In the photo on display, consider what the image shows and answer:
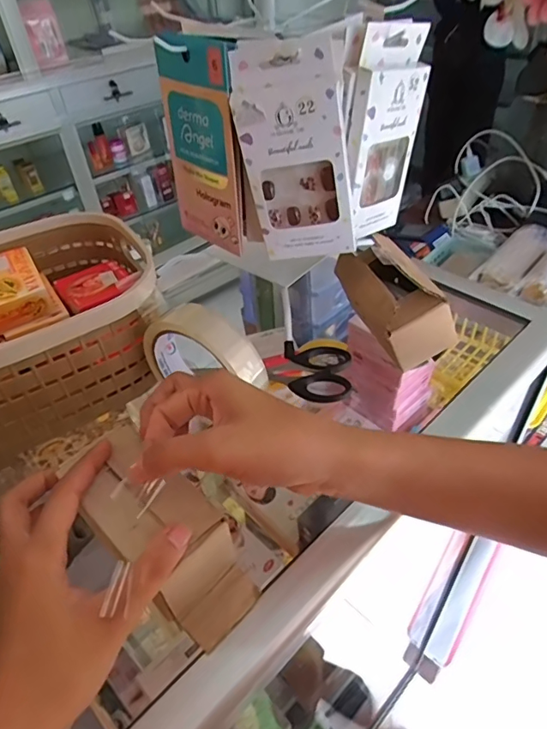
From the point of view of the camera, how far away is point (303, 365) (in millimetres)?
418

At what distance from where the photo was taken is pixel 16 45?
4.847ft

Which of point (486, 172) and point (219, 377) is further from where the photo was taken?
point (486, 172)

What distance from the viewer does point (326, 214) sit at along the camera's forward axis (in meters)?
0.37

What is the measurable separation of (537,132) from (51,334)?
1.07 meters

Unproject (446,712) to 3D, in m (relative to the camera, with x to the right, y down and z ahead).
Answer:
(0.371, 0.747, 1.069)

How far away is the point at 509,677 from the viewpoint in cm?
101.5

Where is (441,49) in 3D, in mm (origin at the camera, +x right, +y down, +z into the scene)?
(735, -1381, 2180)

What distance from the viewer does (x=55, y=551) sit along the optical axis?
0.25 m

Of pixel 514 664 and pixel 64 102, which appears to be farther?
pixel 64 102

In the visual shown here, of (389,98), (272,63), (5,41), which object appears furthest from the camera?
(5,41)

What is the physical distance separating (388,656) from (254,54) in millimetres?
1279

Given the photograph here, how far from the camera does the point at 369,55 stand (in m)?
0.33

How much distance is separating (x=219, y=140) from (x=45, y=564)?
0.924 ft

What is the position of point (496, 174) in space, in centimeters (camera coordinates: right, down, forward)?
(49.3, -41.9, 109.7)

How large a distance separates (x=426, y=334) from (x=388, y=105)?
166 millimetres

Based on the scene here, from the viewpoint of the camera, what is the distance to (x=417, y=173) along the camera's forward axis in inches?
103.73

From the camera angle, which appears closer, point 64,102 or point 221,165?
point 221,165

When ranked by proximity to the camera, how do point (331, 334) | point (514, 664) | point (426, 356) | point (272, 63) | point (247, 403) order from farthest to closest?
point (514, 664), point (331, 334), point (426, 356), point (272, 63), point (247, 403)

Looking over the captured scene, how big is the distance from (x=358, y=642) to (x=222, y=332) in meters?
1.12

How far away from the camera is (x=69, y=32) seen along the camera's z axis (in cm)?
176.6

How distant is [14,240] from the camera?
0.42 meters

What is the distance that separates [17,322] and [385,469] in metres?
0.30
